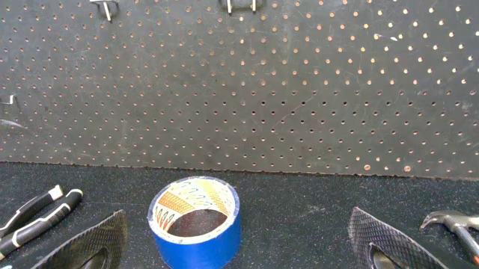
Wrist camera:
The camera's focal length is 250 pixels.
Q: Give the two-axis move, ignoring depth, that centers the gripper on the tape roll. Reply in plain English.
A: To center the tape roll on the tool axis, the gripper moves 3.6 cm to the left and 10.9 cm down.
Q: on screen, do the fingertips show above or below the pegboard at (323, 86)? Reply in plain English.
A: The fingertips appear below the pegboard at (323, 86) in the image.
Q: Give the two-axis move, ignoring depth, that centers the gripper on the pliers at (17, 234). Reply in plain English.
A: To center the pliers on the tool axis, the gripper moves 25.1 cm to the left and 15.3 cm down.
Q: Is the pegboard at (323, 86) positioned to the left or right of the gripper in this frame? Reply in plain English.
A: Horizontally, the pegboard is offset from the gripper to the right.
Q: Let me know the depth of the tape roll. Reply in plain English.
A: From the viewpoint of this photo, the tape roll is 21.4 cm away.
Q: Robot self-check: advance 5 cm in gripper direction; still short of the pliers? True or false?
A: true
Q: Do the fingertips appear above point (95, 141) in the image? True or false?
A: False.
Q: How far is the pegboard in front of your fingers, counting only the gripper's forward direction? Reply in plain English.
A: The fingertips would come level with the pegboard after a forward move of 22.6 cm.
